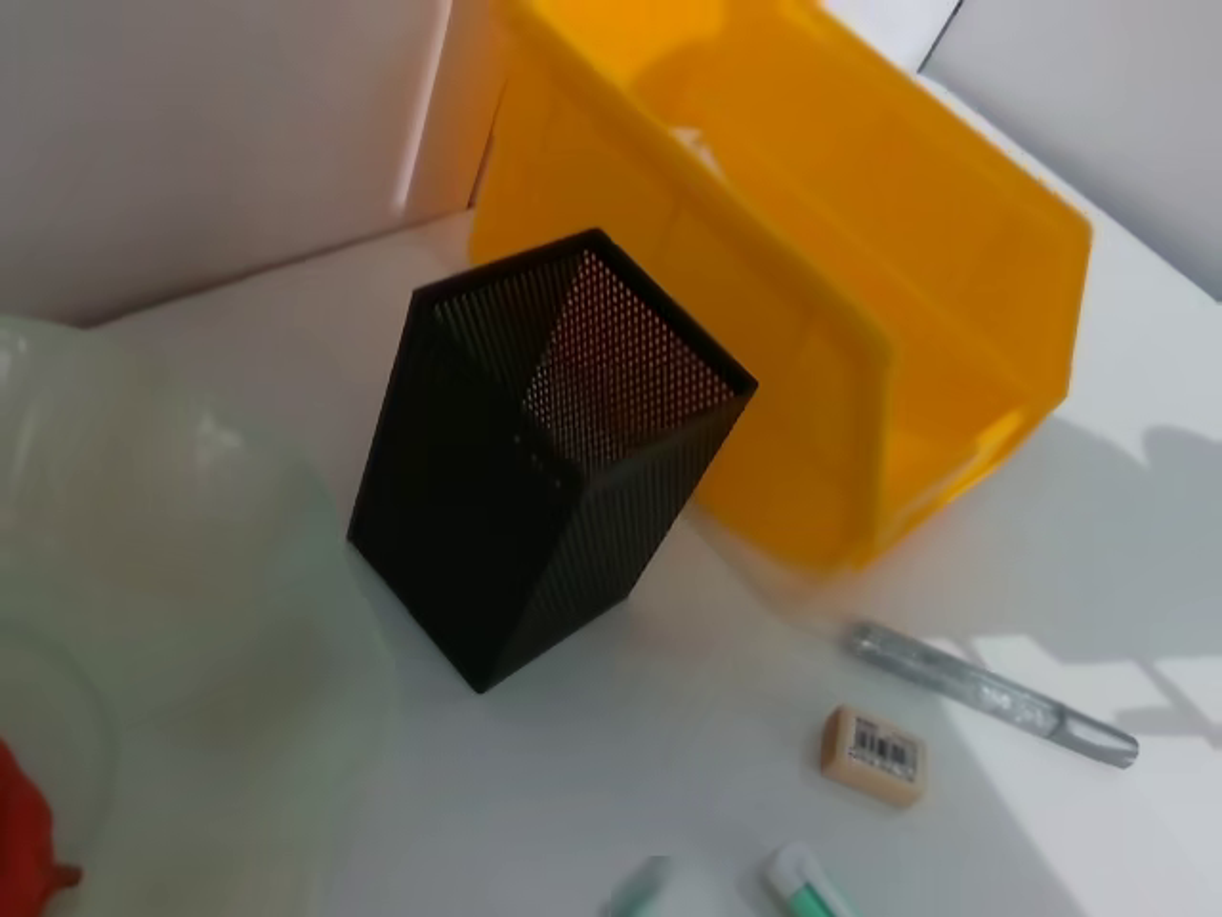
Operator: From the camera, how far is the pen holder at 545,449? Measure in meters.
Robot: Close to 0.291 meters.
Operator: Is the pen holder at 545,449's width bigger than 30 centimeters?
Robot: no
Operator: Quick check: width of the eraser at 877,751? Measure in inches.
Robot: The eraser at 877,751: about 1.0 inches.
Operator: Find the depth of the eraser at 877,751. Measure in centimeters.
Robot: I'd estimate 38.5 centimeters.
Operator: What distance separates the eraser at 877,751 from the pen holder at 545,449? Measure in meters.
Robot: Just about 0.172 meters.
